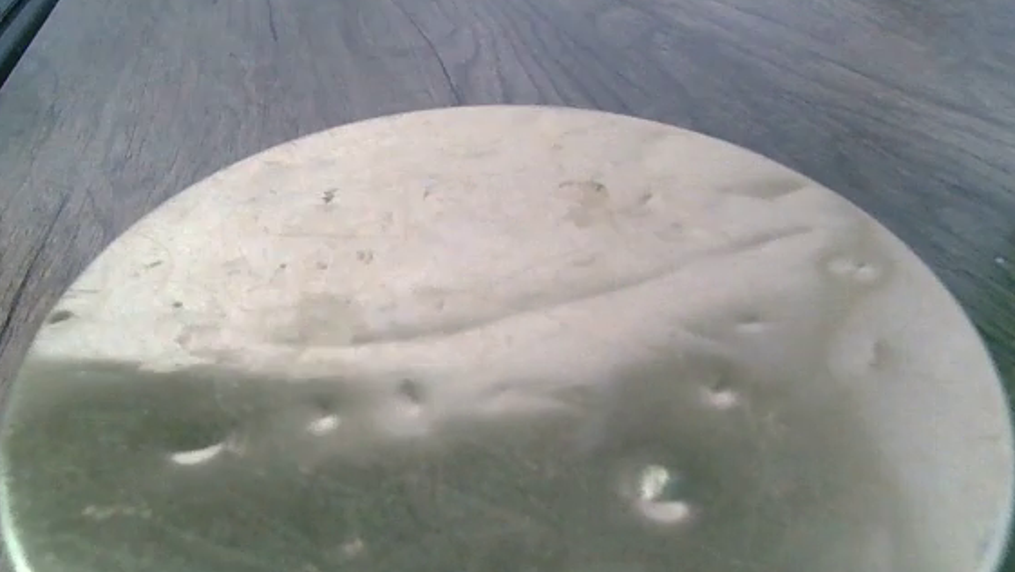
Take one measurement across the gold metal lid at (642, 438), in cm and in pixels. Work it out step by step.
True size: about 8.0 cm
Edge pixels: (4, 438), (1012, 438)
Size in the image = 1012 - 4 = 1008 px
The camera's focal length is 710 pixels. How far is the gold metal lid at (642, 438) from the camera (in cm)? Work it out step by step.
Depth = focal length * true size / size in the image = 710 * 8.0 / 1008 = 5.6 cm
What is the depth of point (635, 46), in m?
0.292
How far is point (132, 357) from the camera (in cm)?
6.3
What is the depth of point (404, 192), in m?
0.081
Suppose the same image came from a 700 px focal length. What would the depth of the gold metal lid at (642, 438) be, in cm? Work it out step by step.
Depth = focal length * true size / size in the image = 700 * 8.0 / 1008 = 5.6 cm
